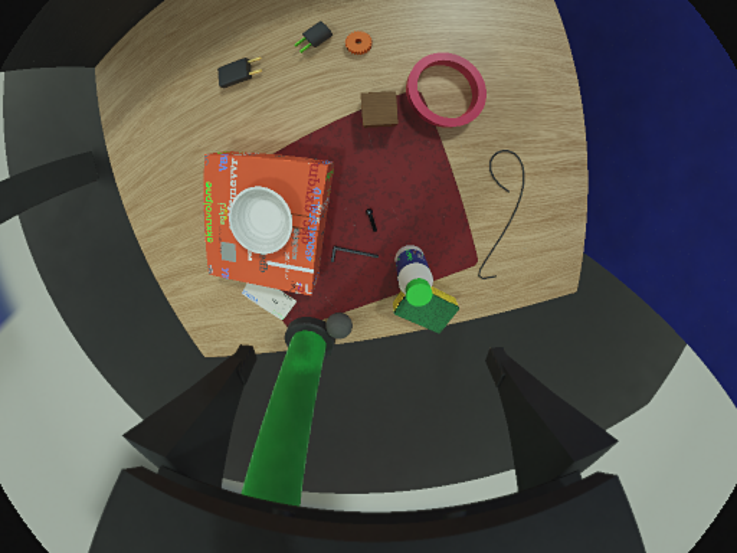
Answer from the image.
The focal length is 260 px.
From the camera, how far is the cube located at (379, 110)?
The estimated depth of the cube located at (379, 110) from the camera is 25.0 centimetres.
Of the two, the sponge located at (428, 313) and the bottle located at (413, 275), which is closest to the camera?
When the sponge located at (428, 313) and the bottle located at (413, 275) are compared by distance to the camera, the closer is the bottle.
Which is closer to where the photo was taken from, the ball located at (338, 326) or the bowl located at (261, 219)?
When the ball located at (338, 326) and the bowl located at (261, 219) are compared by distance to the camera, the closer is the bowl.
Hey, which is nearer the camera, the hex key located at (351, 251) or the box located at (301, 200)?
Comparing the hex key located at (351, 251) and the box located at (301, 200), the smaller distance from the camera belongs to the box.
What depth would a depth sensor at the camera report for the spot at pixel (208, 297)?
The distance between the lens and the spot at pixel (208, 297) is 42.7 centimetres.
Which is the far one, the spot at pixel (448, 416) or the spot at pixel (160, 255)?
Between the spot at pixel (448, 416) and the spot at pixel (160, 255), the greater distance from the camera belongs to the spot at pixel (448, 416).
